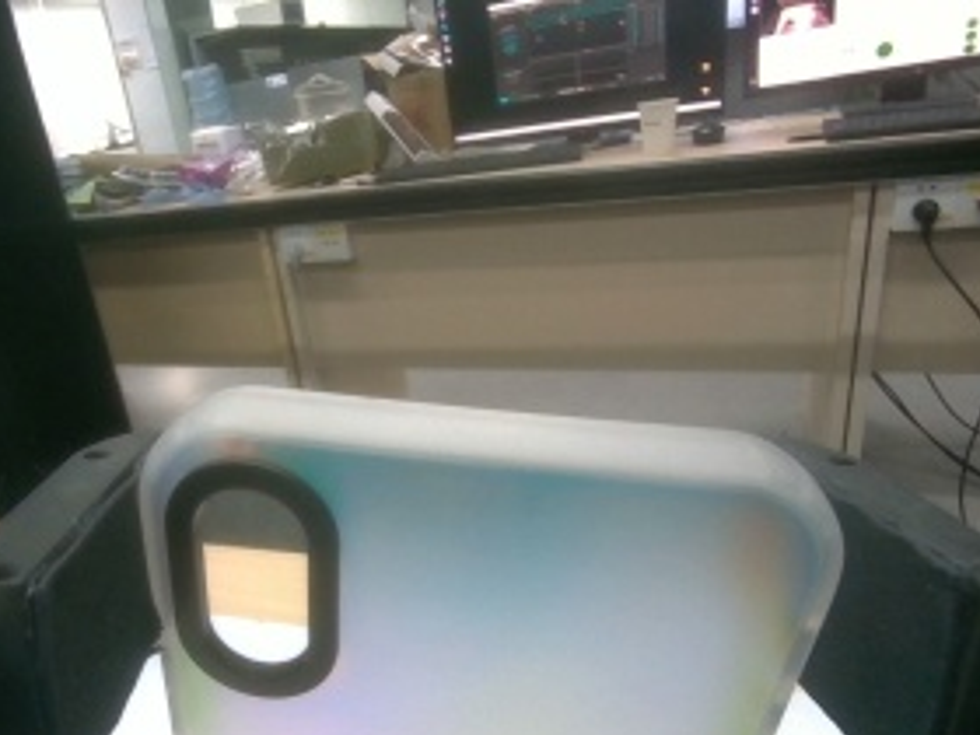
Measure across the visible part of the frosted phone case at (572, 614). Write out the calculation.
True span ≈ 7.0 cm
Edges: (162, 614), (820, 614)
Apparent span = 820 - 162 = 658 px
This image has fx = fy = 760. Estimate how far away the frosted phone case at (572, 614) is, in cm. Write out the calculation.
Distance = focal length × true span / apparent span = 760 × 7.0 / 658 = 8.1 cm
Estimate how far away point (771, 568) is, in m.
0.07
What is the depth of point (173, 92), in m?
2.49
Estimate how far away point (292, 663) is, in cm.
8.7
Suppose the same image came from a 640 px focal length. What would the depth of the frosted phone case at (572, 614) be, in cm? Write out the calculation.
Distance = focal length × true span / apparent span = 640 × 7.0 / 658 = 6.8 cm
